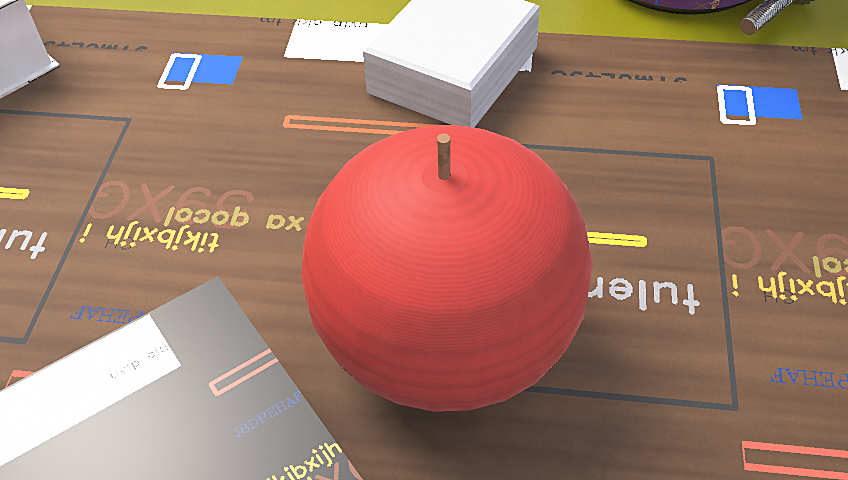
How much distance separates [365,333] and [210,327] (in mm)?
39

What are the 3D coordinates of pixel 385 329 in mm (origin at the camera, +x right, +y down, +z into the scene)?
(-7, 17, 179)

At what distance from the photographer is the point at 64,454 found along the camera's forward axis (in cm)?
18.1

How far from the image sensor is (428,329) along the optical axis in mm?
176

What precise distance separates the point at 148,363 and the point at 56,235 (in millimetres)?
78

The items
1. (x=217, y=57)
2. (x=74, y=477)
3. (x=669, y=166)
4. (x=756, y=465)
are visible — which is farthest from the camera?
(x=217, y=57)

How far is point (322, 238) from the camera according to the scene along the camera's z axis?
0.616ft

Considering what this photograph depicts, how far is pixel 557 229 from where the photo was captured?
0.18m

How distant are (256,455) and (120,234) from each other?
9.8 centimetres

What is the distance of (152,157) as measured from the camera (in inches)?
10.68

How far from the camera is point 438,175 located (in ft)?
0.60

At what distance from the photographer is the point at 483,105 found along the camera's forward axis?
0.896 feet

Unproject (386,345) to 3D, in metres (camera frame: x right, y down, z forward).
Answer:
(-0.007, 0.020, 0.180)

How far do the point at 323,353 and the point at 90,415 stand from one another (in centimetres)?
5.8

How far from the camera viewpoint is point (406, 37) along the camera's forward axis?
274mm

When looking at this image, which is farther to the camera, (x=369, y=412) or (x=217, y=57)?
(x=217, y=57)

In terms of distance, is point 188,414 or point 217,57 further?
point 217,57
